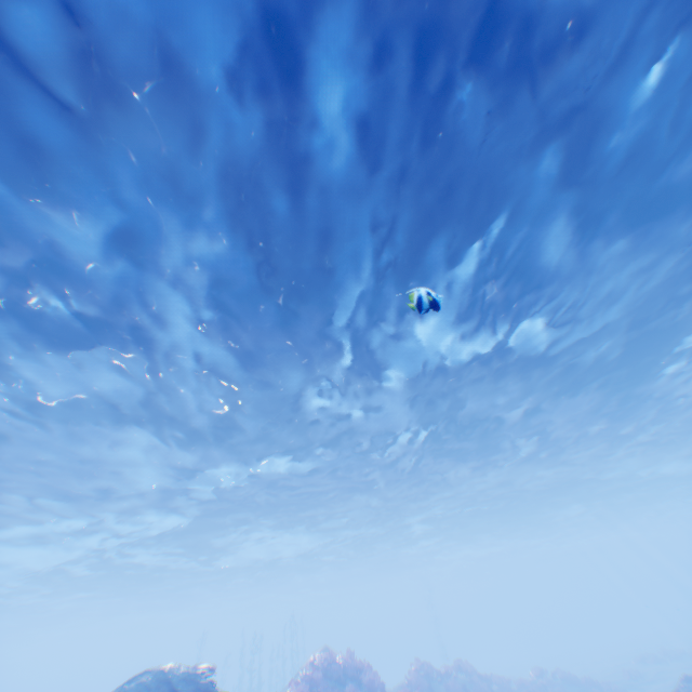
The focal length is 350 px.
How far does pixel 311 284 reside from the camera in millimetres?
10375

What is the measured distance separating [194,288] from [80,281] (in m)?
2.83

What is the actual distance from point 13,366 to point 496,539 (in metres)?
53.5

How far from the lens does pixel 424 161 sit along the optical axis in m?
8.12

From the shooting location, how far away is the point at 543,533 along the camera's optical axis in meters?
48.4

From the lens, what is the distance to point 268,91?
672 cm

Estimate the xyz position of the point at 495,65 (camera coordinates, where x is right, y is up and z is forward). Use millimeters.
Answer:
(2987, 5597, 6902)

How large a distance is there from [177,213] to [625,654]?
2214 inches

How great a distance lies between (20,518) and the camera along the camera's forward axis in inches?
800

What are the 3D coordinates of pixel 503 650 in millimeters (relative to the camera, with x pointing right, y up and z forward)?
(30947, -59874, 68062)

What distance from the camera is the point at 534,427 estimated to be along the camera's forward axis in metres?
20.5

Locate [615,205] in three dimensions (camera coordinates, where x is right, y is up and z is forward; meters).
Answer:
(7.60, 3.94, 9.74)

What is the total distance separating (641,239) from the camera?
10.8 meters

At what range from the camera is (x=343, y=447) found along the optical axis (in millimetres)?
19000

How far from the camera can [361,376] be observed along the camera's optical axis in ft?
46.8

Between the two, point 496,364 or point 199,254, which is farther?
point 496,364

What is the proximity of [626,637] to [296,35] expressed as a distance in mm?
80017

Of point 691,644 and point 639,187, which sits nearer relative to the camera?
point 639,187

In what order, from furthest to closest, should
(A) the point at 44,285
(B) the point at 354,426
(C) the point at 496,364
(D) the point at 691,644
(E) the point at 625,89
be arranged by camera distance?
(D) the point at 691,644, (B) the point at 354,426, (C) the point at 496,364, (A) the point at 44,285, (E) the point at 625,89

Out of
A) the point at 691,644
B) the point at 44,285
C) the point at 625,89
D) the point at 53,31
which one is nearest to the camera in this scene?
the point at 53,31

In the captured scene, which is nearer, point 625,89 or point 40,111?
point 40,111

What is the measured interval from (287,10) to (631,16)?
6535 mm

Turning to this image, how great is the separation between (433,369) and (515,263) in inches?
213
